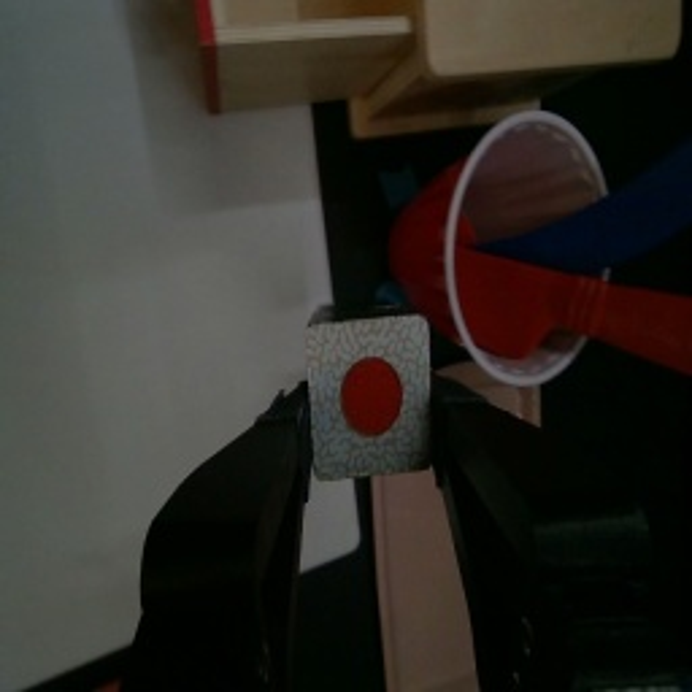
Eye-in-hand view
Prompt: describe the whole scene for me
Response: It's a dim wrist-camera view with two dark gripper fingers closed on a small grey-white block marked with a red oval. To the right is a red cup with a white rim holding a red and a blue plastic-looking utensil, and light wooden pieces sit at the top. A plain pale surface fills most of the left side, with a dark background elsewhere.

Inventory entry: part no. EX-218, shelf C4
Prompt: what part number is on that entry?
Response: The part number is EX-218.

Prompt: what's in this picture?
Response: A black gripper is holding a small patterned block with a red oval on its face, above a table area with a cup of utensils and some wooden items.

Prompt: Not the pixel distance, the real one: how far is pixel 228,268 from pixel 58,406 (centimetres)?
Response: In the real scene, pixel 228,268 and pixel 58,406 are separated by 11.2 cm, point to point.

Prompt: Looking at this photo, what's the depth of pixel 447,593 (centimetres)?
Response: The camera's distance to pixel 447,593 comes out to 32.7 cm.

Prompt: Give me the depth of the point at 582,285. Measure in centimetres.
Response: The point at 582,285 has a depth from the camera of 24.0 cm.

